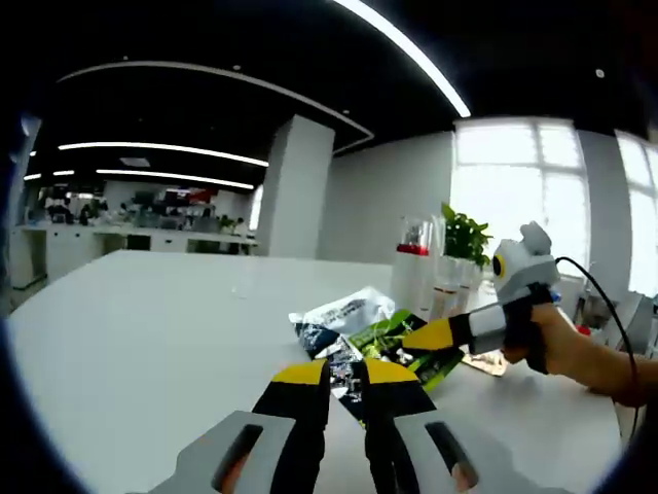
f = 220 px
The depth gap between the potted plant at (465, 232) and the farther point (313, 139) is 1.9 metres.
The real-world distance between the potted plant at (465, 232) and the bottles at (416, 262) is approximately 0.7 metres.
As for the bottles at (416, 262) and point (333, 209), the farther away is point (333, 209).
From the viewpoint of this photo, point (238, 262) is 0.7 metres away.
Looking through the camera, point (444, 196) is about 2.3 metres away.
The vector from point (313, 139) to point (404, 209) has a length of 1.6 metres.
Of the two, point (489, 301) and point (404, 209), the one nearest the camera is point (489, 301).
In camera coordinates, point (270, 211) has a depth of 2.7 metres.
